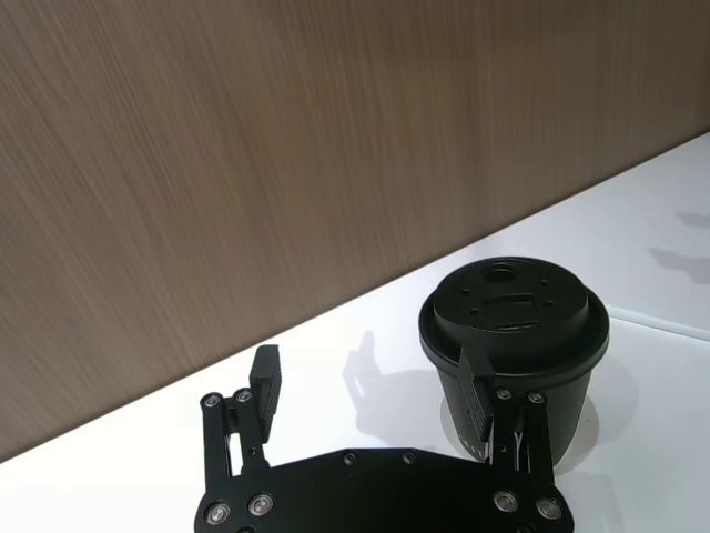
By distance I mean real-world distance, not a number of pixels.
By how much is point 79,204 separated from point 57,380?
0.465 feet

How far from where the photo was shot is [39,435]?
347 mm

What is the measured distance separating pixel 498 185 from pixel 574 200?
0.402 ft

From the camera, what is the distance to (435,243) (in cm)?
44.6

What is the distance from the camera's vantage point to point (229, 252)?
35.4 centimetres

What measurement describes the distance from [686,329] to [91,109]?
43.2 cm

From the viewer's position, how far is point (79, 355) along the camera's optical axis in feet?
1.097

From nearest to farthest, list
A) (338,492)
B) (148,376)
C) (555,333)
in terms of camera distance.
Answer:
(338,492) → (555,333) → (148,376)

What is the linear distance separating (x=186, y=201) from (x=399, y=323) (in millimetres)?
201

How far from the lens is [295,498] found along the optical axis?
98 mm

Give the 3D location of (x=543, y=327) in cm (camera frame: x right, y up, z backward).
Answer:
(8.1, -2.4, -18.9)

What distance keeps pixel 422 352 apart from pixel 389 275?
107mm

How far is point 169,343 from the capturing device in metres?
0.363

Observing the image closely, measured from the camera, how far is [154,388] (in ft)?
1.233

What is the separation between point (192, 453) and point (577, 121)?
48.5cm

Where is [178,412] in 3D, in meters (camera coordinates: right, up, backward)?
(-0.144, -0.114, -0.354)

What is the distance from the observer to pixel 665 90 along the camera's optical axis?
20.19 inches

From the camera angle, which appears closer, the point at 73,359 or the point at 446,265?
the point at 73,359

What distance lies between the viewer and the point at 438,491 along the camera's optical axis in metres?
0.097

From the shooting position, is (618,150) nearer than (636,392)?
No

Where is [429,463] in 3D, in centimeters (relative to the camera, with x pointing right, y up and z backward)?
(1.8, -4.5, -10.3)

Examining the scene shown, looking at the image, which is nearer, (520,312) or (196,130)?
(520,312)

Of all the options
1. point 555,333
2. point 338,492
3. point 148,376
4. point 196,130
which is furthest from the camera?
point 148,376
